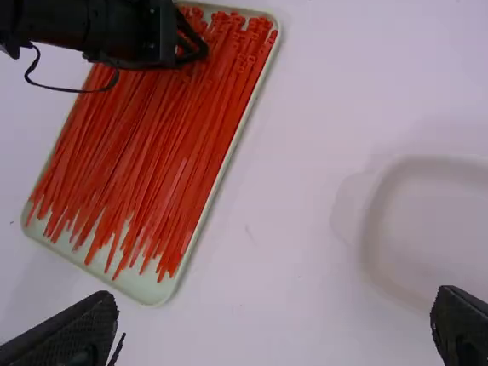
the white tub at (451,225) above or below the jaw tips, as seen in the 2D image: above
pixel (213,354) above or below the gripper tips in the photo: below
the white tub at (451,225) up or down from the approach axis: down
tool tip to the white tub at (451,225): 10.5 in
